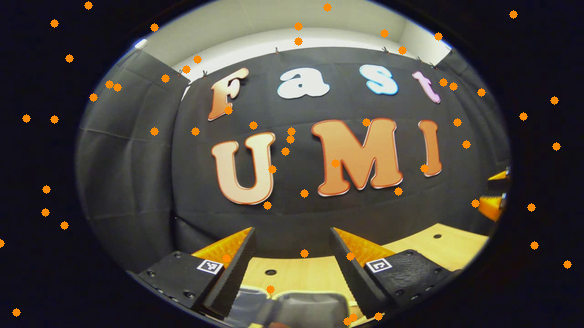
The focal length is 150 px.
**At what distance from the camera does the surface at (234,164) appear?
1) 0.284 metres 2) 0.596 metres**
2

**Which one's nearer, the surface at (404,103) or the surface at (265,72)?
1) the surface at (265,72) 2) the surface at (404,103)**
2

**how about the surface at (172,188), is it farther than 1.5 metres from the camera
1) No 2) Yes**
1

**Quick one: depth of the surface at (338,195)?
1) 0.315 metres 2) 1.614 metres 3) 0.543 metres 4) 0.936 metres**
3

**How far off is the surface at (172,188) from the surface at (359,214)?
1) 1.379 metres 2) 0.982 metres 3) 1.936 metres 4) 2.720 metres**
2

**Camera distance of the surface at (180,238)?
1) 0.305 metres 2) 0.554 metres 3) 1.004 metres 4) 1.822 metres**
2

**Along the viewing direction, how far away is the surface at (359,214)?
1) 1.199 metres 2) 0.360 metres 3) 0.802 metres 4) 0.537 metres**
4

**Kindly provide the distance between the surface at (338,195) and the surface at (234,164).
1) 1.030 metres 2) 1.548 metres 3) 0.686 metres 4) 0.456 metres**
4

